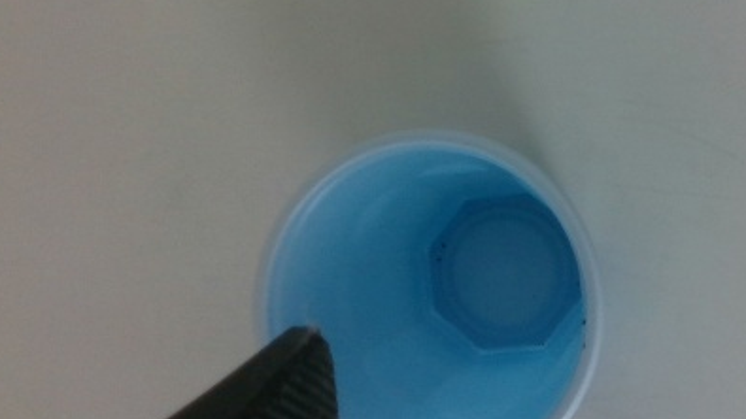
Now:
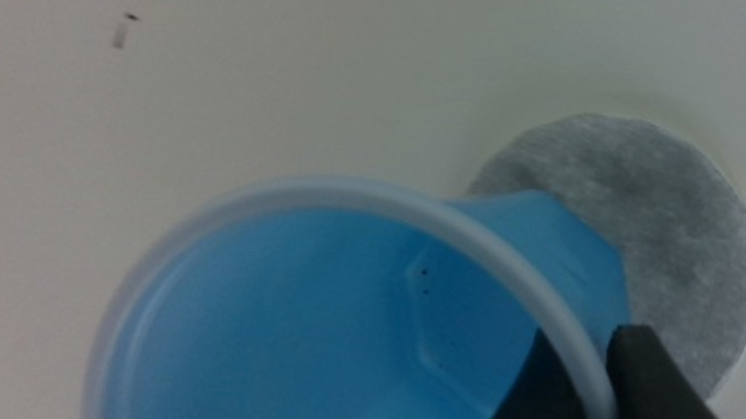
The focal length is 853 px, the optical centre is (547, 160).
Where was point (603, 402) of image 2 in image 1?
on the gripper
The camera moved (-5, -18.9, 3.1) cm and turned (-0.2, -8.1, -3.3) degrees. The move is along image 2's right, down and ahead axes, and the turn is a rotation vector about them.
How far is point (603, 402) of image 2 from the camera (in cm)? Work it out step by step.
Same point in image 1: it moves with the camera, so can't triangulate
Depth by eye: about 9.9 cm
